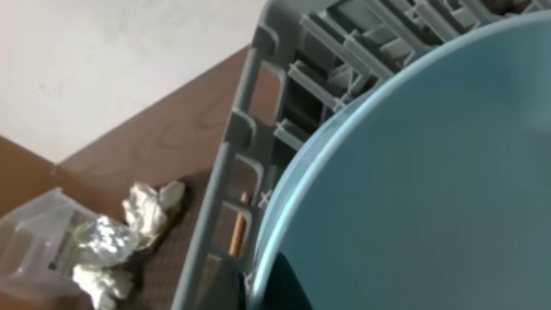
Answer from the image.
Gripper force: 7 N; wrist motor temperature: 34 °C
Prompt: Depth of the bowl at (488, 211) from the viewer?
Response: About 0.131 m

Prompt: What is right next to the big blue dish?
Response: A grey slatted rack is right next to the blue dish.

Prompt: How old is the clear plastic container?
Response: I can't tell its age from the photo.

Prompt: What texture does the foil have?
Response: Crumpled

Prompt: Pixel (74, 187) further away than pixel (27, 194)? Answer yes or no.
Response: No

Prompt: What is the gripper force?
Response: 7 N

